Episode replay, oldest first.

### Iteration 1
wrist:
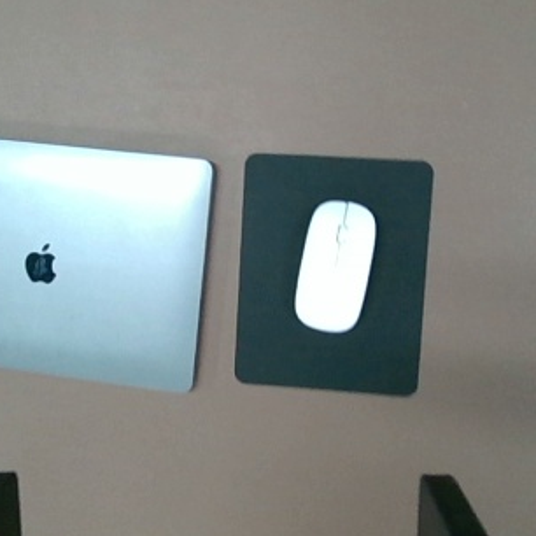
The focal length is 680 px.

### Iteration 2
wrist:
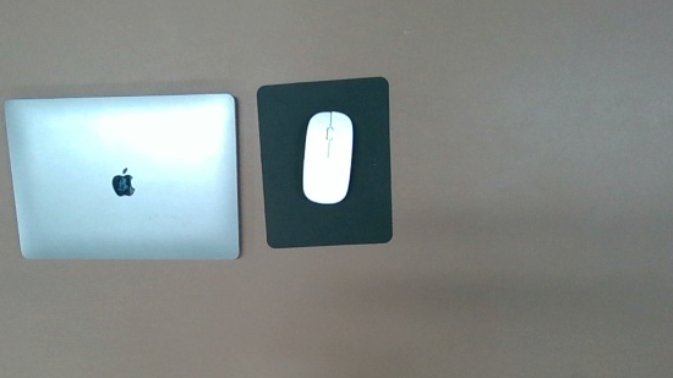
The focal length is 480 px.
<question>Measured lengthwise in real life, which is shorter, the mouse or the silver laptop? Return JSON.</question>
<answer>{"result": "mouse"}</answer>
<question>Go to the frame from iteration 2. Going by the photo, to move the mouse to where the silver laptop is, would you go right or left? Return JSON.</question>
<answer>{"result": "left"}</answer>
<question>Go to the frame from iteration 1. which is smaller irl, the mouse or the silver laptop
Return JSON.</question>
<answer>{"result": "mouse"}</answer>
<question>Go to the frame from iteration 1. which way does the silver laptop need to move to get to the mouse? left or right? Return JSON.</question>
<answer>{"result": "right"}</answer>
